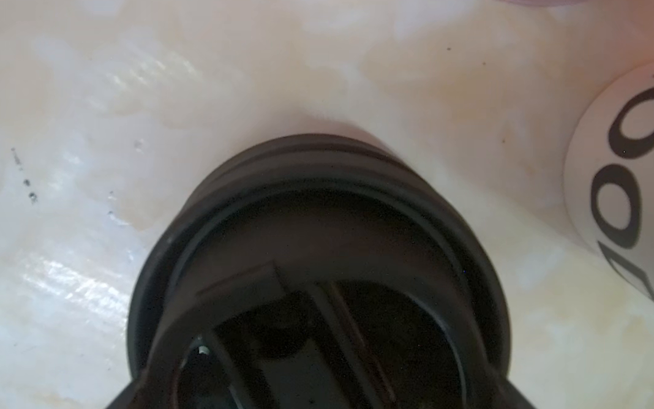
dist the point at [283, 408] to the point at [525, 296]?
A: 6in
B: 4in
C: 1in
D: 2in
B: 4in
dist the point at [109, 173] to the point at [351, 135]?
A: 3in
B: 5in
A: 3in
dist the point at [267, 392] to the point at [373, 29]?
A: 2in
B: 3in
B: 3in
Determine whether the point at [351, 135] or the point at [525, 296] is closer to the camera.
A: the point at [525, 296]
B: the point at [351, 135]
B: the point at [351, 135]
